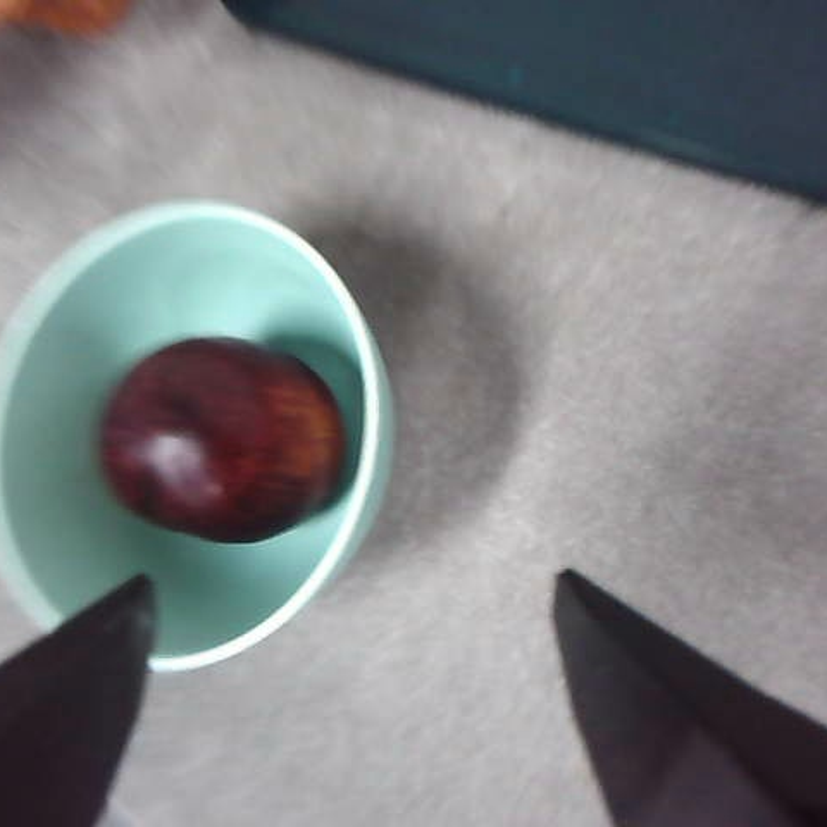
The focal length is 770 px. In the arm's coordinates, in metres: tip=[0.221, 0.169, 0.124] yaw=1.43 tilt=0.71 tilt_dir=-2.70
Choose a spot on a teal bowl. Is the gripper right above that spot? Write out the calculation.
Teal bowl: at (174, 271)
Spot straight below the gripper: (512, 588)
Error right in the picture ≈ -0.083 m
Error up in the picture ≈ 0.088 m
Picture right, in the arm's axes = (cos(yaw), sin(yaw)) = (cos(1.43), sin(1.43)) = (0.140, 0.990)
Picture up, in the arm's axes = (-sin(yaw), cos(yaw)) = (-0.990, 0.140)
Move = error right · picture right + error up · picture up = -0.083 · (0.140, 0.990) + 0.088 · (-0.990, 0.140) = (-0.099, -0.070) m
Target = tip + move = (0.221, 0.169) + (-0.099, -0.070) = (0.122, 0.099) m
Length of the move = √((-0.099)² + (-0.070)²) = 0.121 m
Lined up (within 0.02 m)? 0.121 ≥ 0.02, so no
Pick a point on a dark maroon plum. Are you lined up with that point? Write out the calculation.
Dark maroon plum: at (221, 429)
Spot straight below the gripper: (512, 588)
Error right in the picture ≈ -0.060 m
Error up in the picture ≈ 0.039 m
Picture right, in the arm's axes = (cos(yaw), sin(yaw)) = (cos(1.43), sin(1.43)) = (0.140, 0.990)
Picture up, in the arm's axes = (-sin(yaw), cos(yaw)) = (-0.990, 0.140)
Move = error right · picture right + error up · picture up = -0.060 · (0.140, 0.990) + 0.039 · (-0.990, 0.140) = (-0.047, -0.054) m
Target = tip + move = (0.221, 0.169) + (-0.047, -0.054) = (0.174, 0.115) m
Length of the move = √((-0.047)² + (-0.054)²) = 0.072 m
Lined up (within 0.02 m)? 0.072 ≥ 0.02, so no
